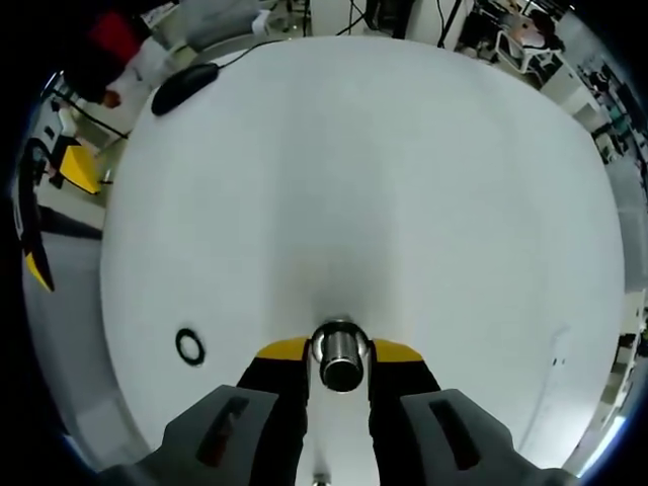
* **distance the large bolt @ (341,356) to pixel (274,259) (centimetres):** 8.9
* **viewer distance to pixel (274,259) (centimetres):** 15.1
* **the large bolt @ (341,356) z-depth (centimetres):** 8.5
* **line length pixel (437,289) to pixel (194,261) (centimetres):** 19.3
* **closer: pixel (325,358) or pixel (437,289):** pixel (325,358)
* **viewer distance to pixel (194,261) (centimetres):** 15.1
